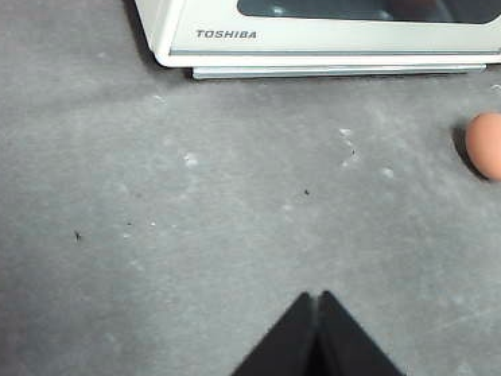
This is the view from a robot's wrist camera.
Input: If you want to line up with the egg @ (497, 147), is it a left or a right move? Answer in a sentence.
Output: With the gripper as reference, the egg @ (497, 147) sits to the right.
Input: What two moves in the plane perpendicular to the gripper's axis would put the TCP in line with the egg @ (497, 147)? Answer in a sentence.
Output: To center the egg @ (497, 147) on the tool axis, the gripper moves 14 cm right and 9 cm down.
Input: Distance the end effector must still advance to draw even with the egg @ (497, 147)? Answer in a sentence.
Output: Measured along the approach axis, the fingertips are short of the egg @ (497, 147) by 34 cm.
